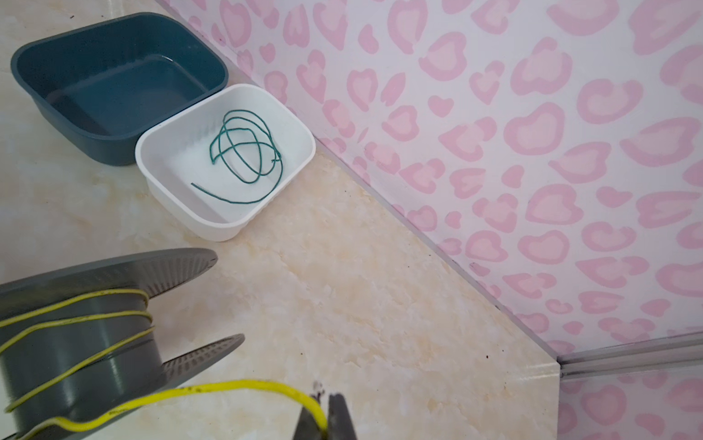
In this image, the depth of point x=33, y=107 is roughly 37.3 centimeters.
Measured from the camera, point x=241, y=168 is 48.1 centimeters away.
Of point x=113, y=160 and point x=427, y=64, nearest the camera position is point x=113, y=160.
In camera coordinates, point x=244, y=307 has a depth of 38.6 centimeters.
The camera is separated from point x=631, y=255 by 50.2 centimeters.
